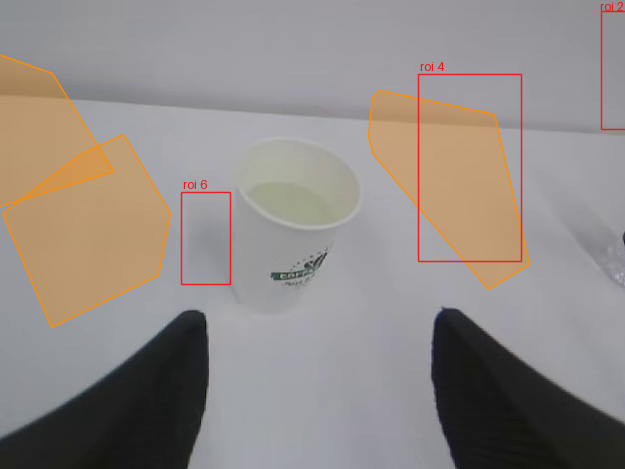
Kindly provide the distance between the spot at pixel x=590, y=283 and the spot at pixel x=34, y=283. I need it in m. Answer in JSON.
{"estimate_m": 0.487}
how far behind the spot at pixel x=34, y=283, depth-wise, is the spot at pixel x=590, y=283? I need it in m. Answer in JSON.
{"estimate_m": 0.137}
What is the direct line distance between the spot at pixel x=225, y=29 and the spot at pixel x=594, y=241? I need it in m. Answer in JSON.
{"estimate_m": 0.456}
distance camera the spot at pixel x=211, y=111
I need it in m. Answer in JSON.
{"estimate_m": 0.540}
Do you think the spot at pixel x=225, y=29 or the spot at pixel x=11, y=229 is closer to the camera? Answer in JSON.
{"estimate": "spot at pixel x=11, y=229"}
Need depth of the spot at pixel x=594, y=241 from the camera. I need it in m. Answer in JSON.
{"estimate_m": 0.527}
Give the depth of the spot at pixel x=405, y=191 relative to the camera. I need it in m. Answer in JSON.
{"estimate_m": 0.514}
